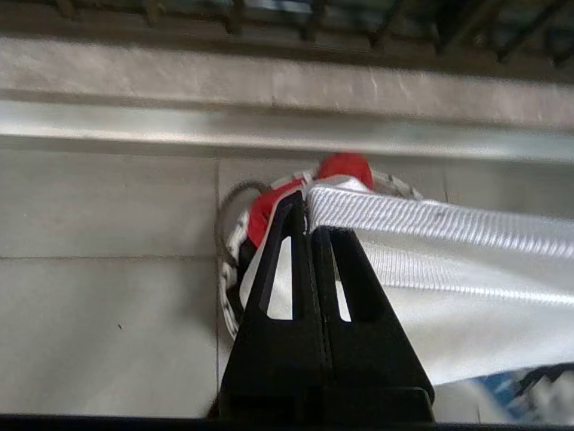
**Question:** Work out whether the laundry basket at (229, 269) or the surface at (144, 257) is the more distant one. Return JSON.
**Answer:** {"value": "surface at (144, 257)"}

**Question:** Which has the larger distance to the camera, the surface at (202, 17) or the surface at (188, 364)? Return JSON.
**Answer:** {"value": "surface at (188, 364)"}

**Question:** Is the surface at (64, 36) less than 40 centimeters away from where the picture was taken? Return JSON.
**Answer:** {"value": false}

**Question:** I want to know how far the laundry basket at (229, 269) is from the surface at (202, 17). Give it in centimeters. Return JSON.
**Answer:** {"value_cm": 42.6}

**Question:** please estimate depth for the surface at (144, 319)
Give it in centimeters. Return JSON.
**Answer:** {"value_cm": 82.5}

